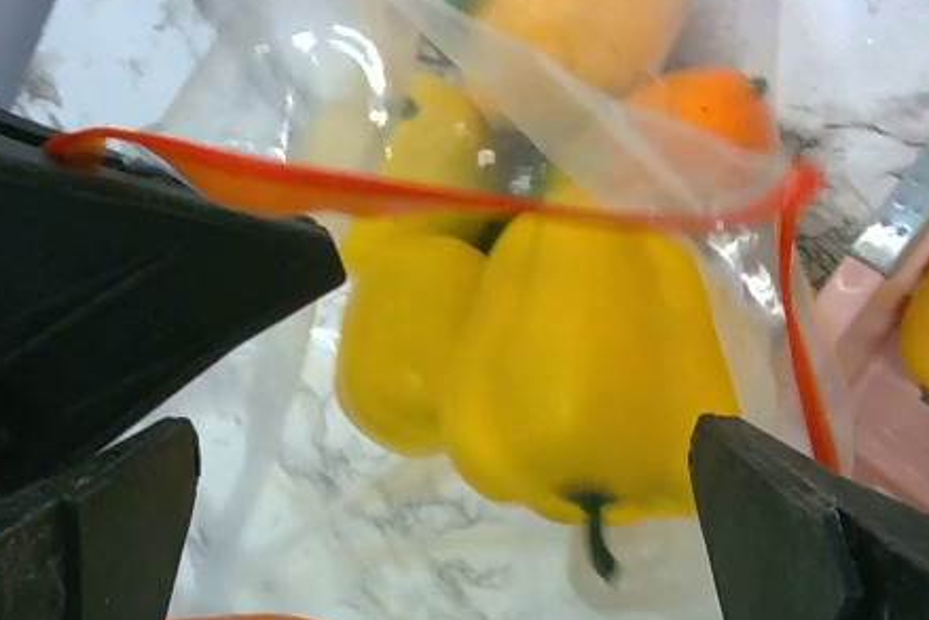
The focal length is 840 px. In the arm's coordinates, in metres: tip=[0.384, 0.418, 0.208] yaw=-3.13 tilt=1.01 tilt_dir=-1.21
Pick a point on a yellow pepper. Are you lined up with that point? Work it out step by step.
Yellow pepper: at (589, 371)
Spot straight below the gripper: (542, 415)
Error right in the picture ≈ 0.010 m
Error up in the picture ≈ 0.010 m
Picture right, in the arm's axes = (cos(yaw), sin(yaw)) = (cos(-3.13), sin(-3.13)) = (-1.000, -0.012)
Picture up, in the arm's axes = (-sin(yaw), cos(yaw)) = (0.012, -1.000)
Move = error right × picture right + error up × picture up = 0.010 × (-1.000, -0.012) + 0.010 × (0.012, -1.000) = (-0.010, -0.010) m
New position = tip + move = (0.384, 0.418) + (-0.010, -0.010) = (0.374, 0.408) m
Distance to move = √((-0.010)² + (-0.010)²) = 0.014 m
Lined up (within 0.02 m)? 0.014 < 0.02, so yes
